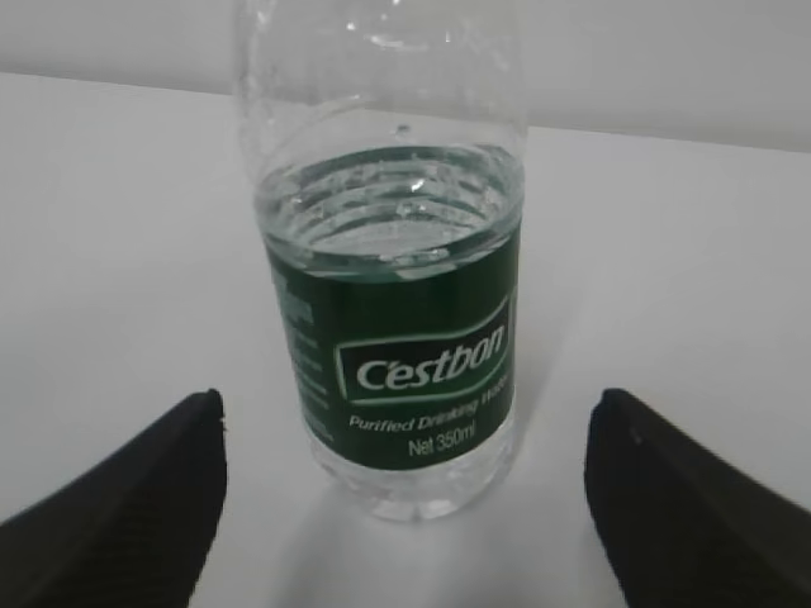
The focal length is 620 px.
Right now, the bottle at (392, 318) is two centimetres from the gripper tips.
